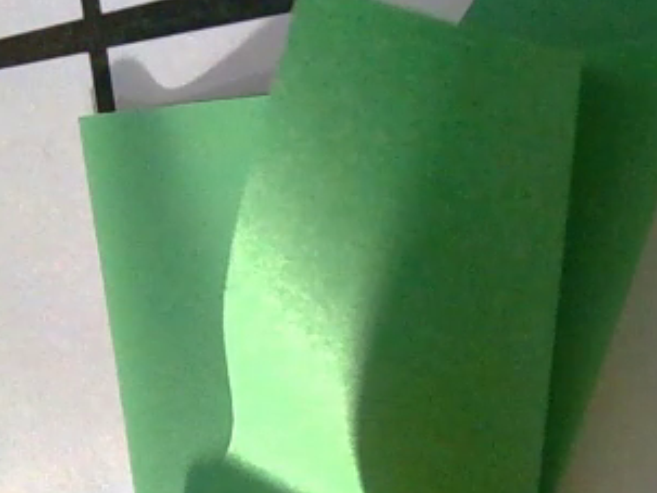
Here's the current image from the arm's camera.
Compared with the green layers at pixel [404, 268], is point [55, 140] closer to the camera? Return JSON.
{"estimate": false}

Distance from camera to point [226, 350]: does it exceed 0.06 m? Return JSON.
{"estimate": true}

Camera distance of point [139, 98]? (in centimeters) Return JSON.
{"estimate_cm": 10.4}

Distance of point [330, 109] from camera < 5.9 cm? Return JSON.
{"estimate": false}

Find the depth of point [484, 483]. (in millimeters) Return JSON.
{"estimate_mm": 78}

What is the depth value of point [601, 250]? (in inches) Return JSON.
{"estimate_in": 2.7}

